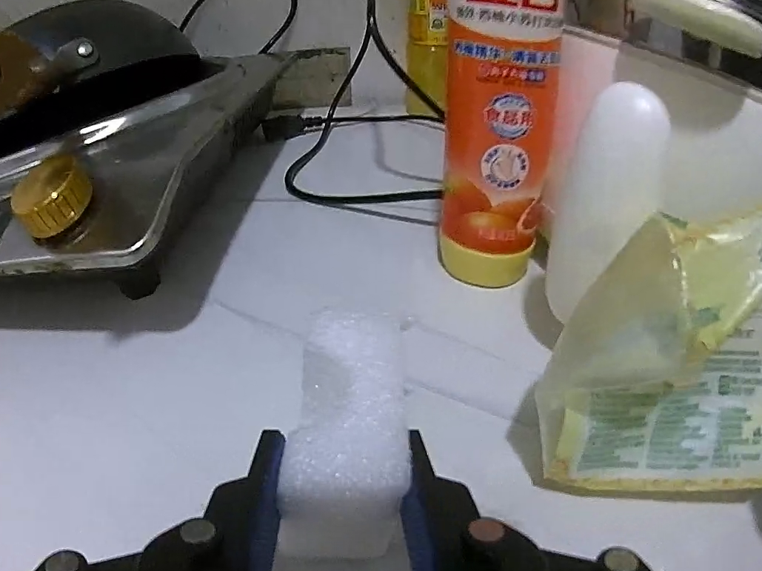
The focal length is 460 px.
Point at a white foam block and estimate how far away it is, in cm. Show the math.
Location: (355, 370)
Edges: (335, 558), (364, 315)
Size in the image = sqrt((364 - 335)^2 + (558 - 315)^2) = 245 px
Actual size ≈ 7.1 cm
Depth = focal length * actual size / size in the image = 460 * 7.1 / 245 = 13.3 cm
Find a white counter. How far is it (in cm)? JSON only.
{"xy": [10, 415], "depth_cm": 18.8}
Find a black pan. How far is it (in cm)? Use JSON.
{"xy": [109, 34], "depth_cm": 28.4}
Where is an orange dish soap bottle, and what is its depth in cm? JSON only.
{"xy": [499, 118], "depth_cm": 17.1}
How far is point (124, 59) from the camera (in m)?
0.289
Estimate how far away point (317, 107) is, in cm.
50.5
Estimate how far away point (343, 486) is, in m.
0.097
